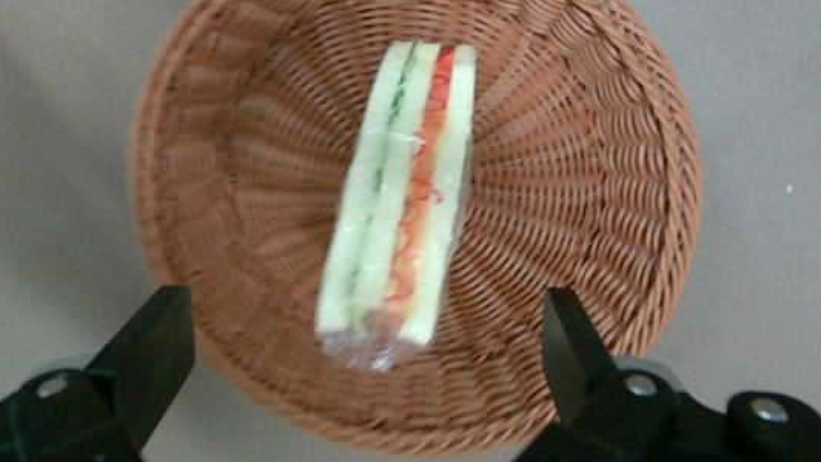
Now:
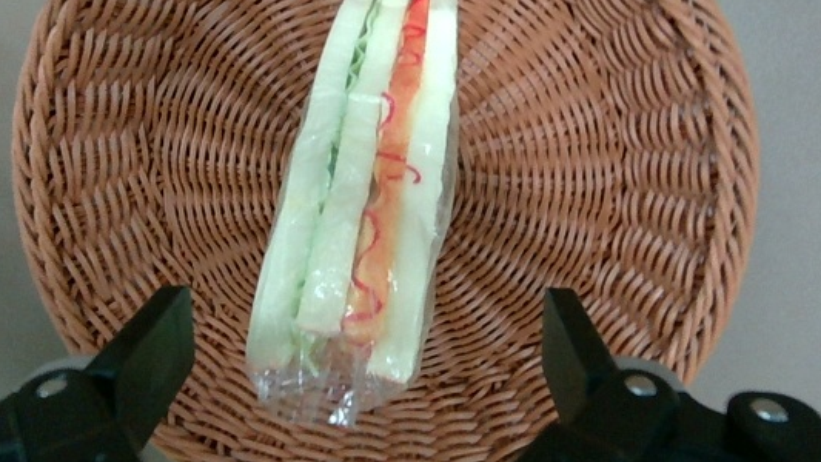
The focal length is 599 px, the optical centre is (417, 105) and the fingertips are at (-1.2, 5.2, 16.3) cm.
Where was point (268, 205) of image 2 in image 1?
[319, 205]
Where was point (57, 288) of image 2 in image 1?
[161, 262]
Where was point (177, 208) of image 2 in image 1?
[246, 202]
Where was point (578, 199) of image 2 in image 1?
[565, 211]
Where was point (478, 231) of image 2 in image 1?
[485, 232]
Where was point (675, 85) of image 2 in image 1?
[642, 130]
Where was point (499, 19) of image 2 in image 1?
[509, 68]
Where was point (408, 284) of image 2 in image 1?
[431, 275]
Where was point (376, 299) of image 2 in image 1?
[408, 286]
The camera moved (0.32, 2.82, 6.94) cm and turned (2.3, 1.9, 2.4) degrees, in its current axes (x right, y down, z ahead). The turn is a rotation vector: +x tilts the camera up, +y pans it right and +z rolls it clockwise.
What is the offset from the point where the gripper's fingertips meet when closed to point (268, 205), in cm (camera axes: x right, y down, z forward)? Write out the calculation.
In image 1: (319, 205)
Lens distortion: small
With the camera's turn undone = (319, 205) rotated by (-2.3, -1.9, -2.4) degrees = (303, 235)
Disparity in x = 303 − 268 = 35 px
Pixels from centre = 303 − 417 = -114 px
Depth = (focal length × move right − pixels from centre × move ahead) / disparity = (599 × 0.32 − (-114) × 6.94) / 35 = (191.68 − (-791.16)) / 35 = 982.84 / 35 = 28.1 cm
Right of the camera = (x − centre x) × depth / focal length = (268 − 417) × 28.1 / 599 = -7.0 cm
Down from the camera = (y − centre y) × depth / focal length = (205 − 105) × 28.1 / 599 = 4.7 cm
From the fingertips = (right, down, depth) − fingertips = (-7.0, 4.7, 28.1) − (-1.2, 5.2, 16.3) = (-5.8, -0.5, 11.8) cm
Is that point where the fingertips would close? no
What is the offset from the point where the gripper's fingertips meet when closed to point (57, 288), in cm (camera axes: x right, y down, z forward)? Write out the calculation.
In image 1: (161, 262)
Lens distortion: small
With the camera's turn undone = (161, 262) rotated by (-2.3, -1.9, -2.4) degrees = (141, 302)
Disparity in x = 141 − 57 = 84 px
Pixels from centre = 141 − 417 = -276 px
Depth = (focal length × move right − pixels from centre × move ahead) / disparity = (599 × 0.32 − (-276) × 6.94) / 84 = (191.68 − (-1915.44)) / 84 = 2107.12 / 84 = 25.1 cm
Right of the camera ≈ -15.2 cm
Down from the camera ≈ 7.8 cm
From the fingertips = (right, down, depth) − fingertips = (-15.2, 7.8, 25.1) − (-1.2, 5.2, 16.3) = (-14.0, 2.6, 8.8) cm
Is that point where the fingertips would close? no
